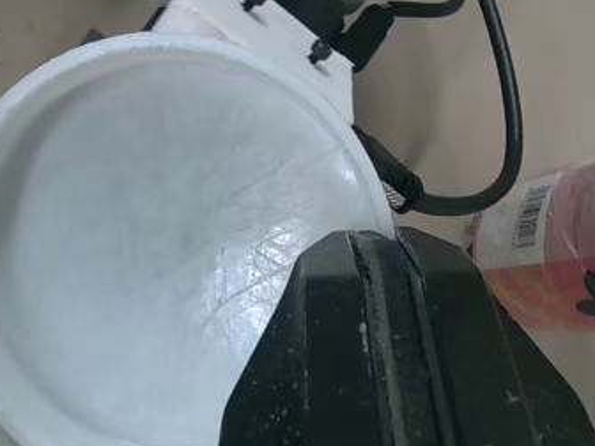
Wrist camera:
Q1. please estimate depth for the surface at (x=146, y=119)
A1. About 4 inches

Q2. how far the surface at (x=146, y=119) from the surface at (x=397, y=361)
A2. About 2 inches

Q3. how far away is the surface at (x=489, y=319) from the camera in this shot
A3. About 3 inches

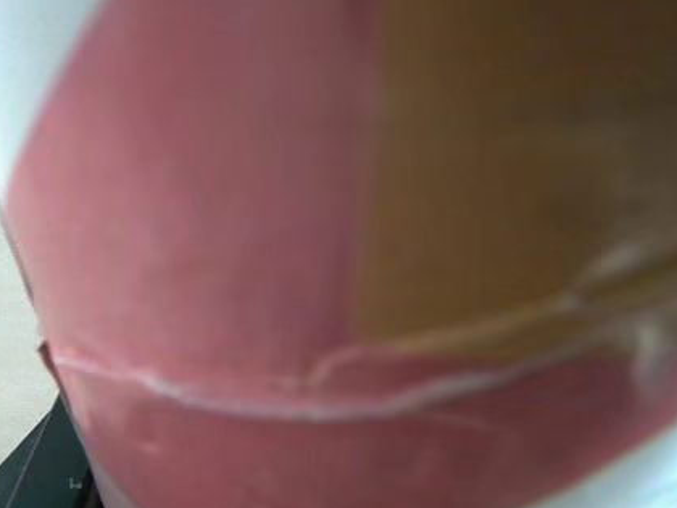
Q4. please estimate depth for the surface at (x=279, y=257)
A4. About 2 inches

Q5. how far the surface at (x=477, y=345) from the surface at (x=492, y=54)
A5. About 1 inch

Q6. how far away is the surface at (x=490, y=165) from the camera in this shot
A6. About 2 inches

